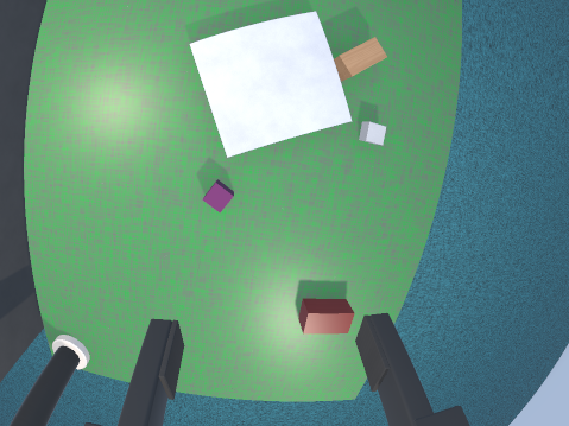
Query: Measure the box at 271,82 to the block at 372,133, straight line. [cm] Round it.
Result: 16 centimeters.
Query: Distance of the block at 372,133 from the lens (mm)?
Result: 406 millimeters.
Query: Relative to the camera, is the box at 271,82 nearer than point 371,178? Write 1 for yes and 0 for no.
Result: 1
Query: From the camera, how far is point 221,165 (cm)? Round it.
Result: 41 centimeters.
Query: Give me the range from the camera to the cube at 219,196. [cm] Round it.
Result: 40 centimeters.
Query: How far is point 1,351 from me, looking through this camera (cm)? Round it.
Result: 36 centimeters.
